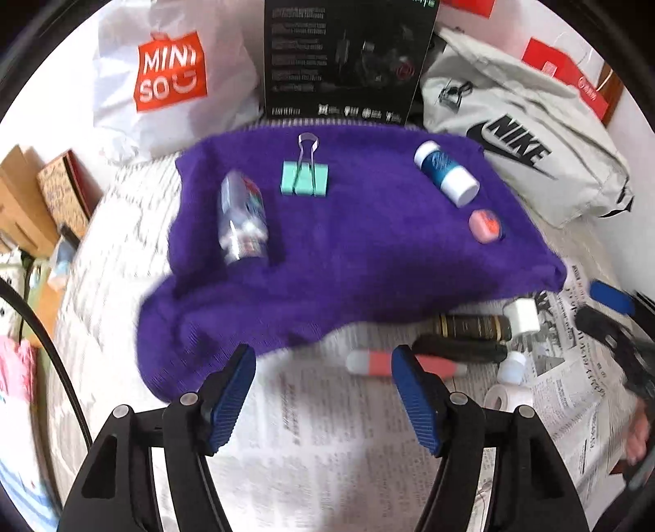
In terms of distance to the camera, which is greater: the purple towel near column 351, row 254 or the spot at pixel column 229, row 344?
The purple towel near column 351, row 254.
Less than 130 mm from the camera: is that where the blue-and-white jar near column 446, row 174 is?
No.
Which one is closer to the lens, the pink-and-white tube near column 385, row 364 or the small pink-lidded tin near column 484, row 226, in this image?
The pink-and-white tube.
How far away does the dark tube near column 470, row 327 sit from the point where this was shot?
164 mm.
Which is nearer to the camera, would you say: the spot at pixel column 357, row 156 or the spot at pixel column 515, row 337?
The spot at pixel column 515, row 337.
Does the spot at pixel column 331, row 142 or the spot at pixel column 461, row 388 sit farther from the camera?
The spot at pixel column 331, row 142.
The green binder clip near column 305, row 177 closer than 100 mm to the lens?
No.
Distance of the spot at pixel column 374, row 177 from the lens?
239 mm.
